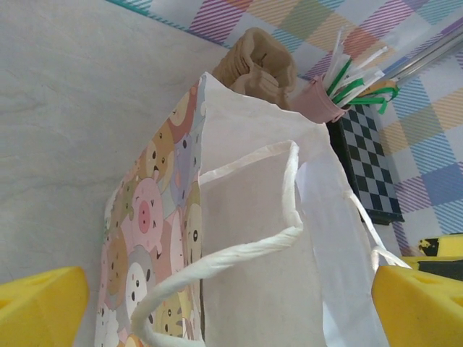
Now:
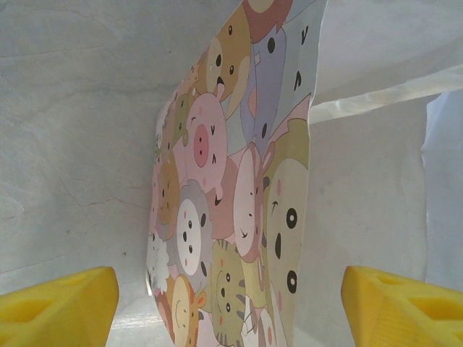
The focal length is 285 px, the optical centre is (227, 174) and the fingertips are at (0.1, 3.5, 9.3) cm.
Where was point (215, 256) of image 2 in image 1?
[159, 300]
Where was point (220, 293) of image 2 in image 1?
[164, 329]
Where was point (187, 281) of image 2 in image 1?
[136, 338]
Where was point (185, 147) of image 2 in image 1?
[131, 221]
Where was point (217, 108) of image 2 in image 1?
[154, 187]
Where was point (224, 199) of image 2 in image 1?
[163, 251]
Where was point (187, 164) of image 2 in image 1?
[133, 234]
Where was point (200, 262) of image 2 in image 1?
[146, 311]
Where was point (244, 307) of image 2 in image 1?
[181, 329]
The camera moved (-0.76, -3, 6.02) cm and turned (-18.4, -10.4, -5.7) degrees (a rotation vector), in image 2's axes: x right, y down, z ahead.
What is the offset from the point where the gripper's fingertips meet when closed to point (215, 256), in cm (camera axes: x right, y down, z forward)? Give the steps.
Same point in image 1: (159, 300)
Lens distortion: small
Corrected for the turn = (159, 300) rotated by (18.4, 10.4, 5.7) degrees = (209, 195)
Disparity in y = 195 - 256 = -61 px
Pixels from centre = 195 - 174 = 21 px
Depth = (focal length * move down - pixels from centre * move ahead) / disparity = (285 * (-3) - 21 * 6.02) / (-61) = (-855 - 126.42) / (-61) = -981.42 / (-61) = 16.1 cm
Right of the camera = (x - centre x) * depth / focal length = (215 - 227) * 16.1 / 285 = -0.7 cm
Down from the camera = (y - centre y) * depth / focal length = (256 - 174) * 16.1 / 285 = 4.6 cm
From the fingertips = (right, down, depth) - fingertips = (-0.7, 4.6, 16.1) - (0.1, 3.5, 9.3) = (-0.8, 1.1, 6.8) cm
If I closed now, would that point be between the fingertips? no
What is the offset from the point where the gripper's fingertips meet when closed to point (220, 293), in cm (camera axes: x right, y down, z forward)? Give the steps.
Same point in image 1: (164, 329)
Lens distortion: small
Corrected for the turn = (164, 329) rotated by (18.4, 10.4, 5.7) degrees = (212, 219)
Disparity in y = 219 - 293 = -74 px
Pixels from centre = 219 - 174 = 45 px
Depth = (focal length * move down - pixels from centre * move ahead) / disparity = (285 * (-3) - 45 * 6.02) / (-74) = (-855 - 270.9) / (-74) = -1125.9 / (-74) = 15.2 cm
Right of the camera = (x - centre x) * depth / focal length = (220 - 227) * 15.2 / 285 = -0.4 cm
Down from the camera = (y - centre y) * depth / focal length = (293 - 174) * 15.2 / 285 = 6.3 cm
From the fingertips = (right, down, depth) - fingertips = (-0.4, 6.3, 15.2) - (0.1, 3.5, 9.3) = (-0.5, 2.8, 5.9) cm
If I closed now, would that point be between the fingertips? no
